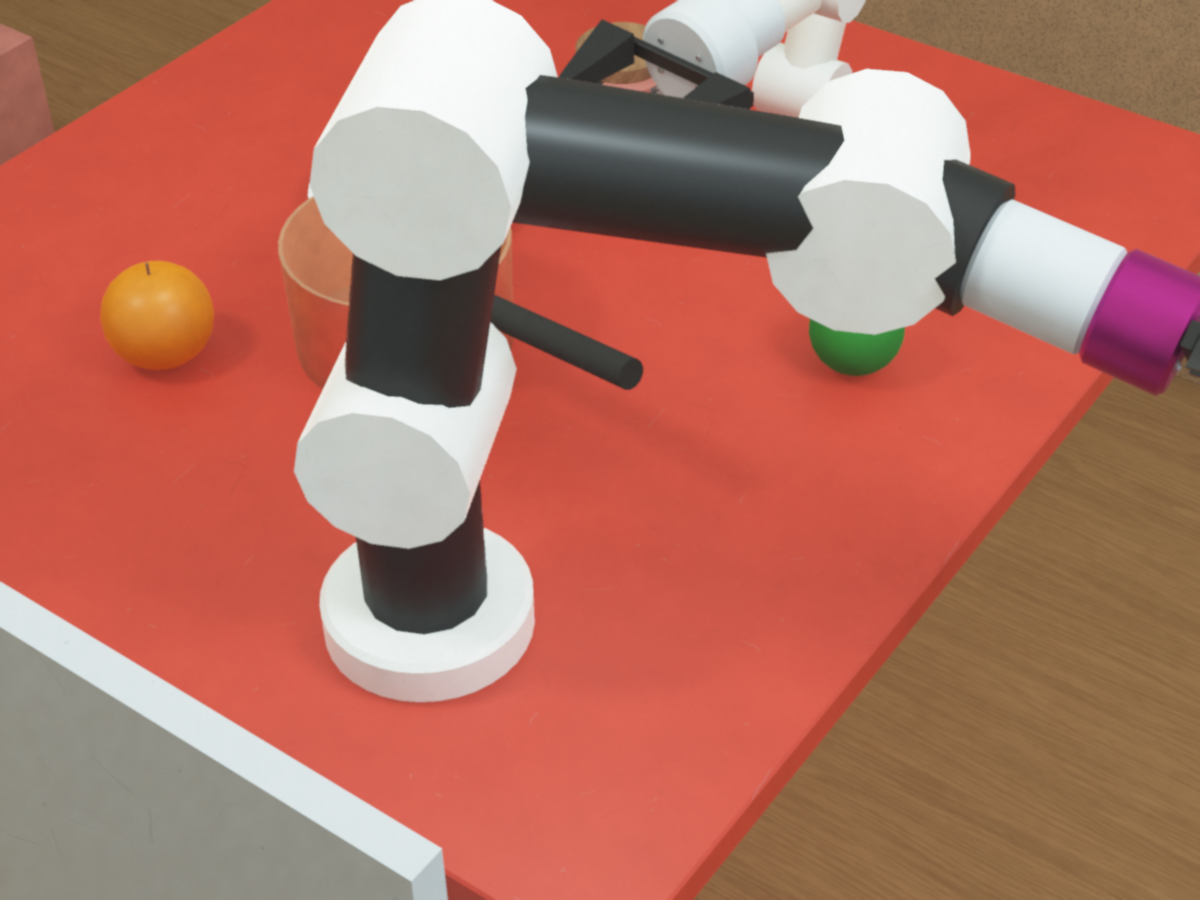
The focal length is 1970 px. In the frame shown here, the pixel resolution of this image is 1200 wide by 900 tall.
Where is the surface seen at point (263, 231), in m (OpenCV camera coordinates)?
(-0.274, -0.178, 1.609)

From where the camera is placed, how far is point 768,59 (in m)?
1.575

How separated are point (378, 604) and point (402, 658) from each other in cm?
3.8

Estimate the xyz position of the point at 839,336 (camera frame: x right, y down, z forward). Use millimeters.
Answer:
(172, -82, 1418)

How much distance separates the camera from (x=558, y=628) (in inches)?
50.29

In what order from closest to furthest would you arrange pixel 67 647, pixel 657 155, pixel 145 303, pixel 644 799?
pixel 67 647
pixel 657 155
pixel 644 799
pixel 145 303

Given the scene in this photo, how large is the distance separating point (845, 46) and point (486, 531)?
0.733 meters

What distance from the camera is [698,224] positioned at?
1.049 metres

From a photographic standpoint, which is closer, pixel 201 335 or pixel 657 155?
pixel 657 155

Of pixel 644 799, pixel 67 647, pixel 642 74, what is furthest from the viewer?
pixel 642 74

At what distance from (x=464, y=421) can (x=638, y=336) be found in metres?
0.405

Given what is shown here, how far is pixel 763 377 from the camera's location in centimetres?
146.2

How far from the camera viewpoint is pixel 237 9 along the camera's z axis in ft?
11.007

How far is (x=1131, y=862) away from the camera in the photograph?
6.655 feet

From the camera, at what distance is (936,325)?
1505mm

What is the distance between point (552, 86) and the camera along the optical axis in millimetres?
1016

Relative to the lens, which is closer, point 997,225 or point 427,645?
point 997,225

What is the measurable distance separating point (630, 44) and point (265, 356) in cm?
36.5

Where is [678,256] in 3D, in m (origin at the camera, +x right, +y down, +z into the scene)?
(0.063, -0.155, 1.575)

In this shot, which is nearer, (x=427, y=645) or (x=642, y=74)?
(x=427, y=645)

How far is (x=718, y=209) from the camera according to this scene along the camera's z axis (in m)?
1.044

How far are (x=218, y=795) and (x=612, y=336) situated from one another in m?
0.688

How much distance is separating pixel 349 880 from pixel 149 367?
2.269 feet
